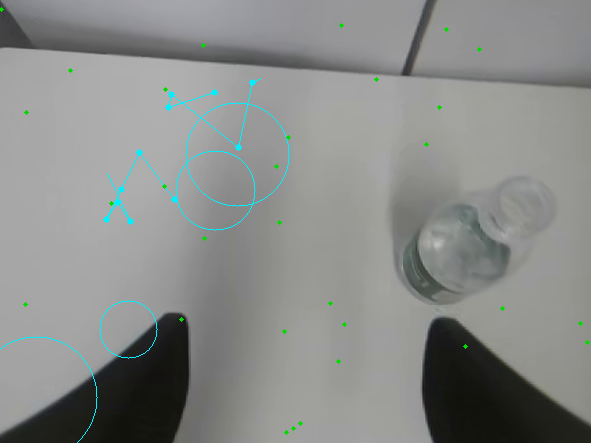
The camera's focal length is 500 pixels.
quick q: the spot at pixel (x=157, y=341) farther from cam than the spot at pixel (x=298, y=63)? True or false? false
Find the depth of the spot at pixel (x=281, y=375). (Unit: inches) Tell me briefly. Depth: 14.9 inches.
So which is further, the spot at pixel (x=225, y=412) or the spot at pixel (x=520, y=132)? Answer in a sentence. The spot at pixel (x=520, y=132) is further away.
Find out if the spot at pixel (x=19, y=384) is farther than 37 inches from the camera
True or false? false
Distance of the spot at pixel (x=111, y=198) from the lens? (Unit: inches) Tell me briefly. Approximately 17.0 inches.
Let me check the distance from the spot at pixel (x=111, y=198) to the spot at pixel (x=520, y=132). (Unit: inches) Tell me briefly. Straight line: 14.3 inches.
